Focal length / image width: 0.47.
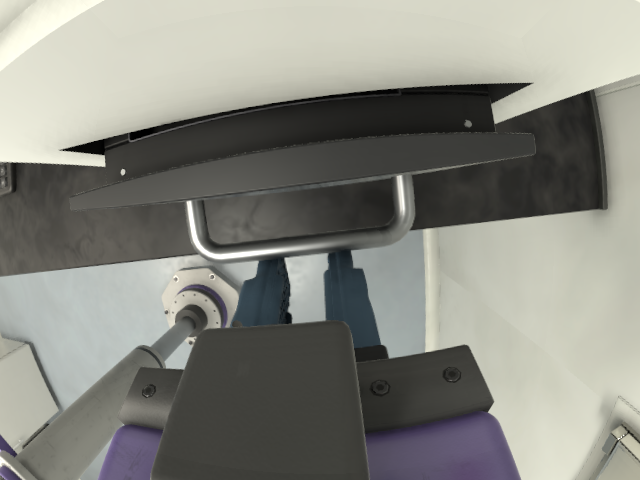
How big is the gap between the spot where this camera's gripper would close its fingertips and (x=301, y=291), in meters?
0.998

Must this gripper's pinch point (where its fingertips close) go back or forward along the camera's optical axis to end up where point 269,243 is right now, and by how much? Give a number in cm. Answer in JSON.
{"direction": "back", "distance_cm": 2.3}

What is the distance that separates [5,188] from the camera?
289 millimetres

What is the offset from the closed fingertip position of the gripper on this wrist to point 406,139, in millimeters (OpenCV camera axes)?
(36, -47, -64)

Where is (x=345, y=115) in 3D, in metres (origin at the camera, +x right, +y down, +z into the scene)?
(0.011, -0.054, 0.121)

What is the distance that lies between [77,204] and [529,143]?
0.190 m

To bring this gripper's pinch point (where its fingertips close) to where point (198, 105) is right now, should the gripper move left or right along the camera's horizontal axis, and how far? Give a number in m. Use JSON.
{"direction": "left", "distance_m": 0.031}

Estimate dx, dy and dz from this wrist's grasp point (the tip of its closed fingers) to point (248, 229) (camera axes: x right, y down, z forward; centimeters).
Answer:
(-6.8, -2.4, 14.4)

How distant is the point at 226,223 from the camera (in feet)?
0.990

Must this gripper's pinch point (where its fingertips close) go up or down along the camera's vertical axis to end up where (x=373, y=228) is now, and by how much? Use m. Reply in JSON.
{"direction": "up", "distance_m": 0.018}

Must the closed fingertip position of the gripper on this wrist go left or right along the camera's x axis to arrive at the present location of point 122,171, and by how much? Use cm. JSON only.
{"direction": "left", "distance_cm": 9.4}

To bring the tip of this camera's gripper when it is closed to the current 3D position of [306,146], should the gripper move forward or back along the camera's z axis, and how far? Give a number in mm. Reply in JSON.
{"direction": "back", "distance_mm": 62}

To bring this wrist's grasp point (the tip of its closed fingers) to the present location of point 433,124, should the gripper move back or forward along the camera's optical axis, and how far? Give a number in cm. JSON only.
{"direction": "back", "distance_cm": 3.8}

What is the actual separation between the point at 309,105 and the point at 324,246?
0.206 ft

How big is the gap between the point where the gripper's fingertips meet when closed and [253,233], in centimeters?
15.9

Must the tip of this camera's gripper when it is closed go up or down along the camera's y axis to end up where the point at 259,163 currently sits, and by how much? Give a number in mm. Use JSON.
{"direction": "up", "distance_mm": 38}

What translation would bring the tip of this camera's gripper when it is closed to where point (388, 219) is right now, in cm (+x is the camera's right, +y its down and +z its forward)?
(7.6, -3.3, 13.9)

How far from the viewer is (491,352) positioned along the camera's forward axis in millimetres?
662

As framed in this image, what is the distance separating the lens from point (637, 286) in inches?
8.75

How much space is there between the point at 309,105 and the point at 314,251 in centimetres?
6.5
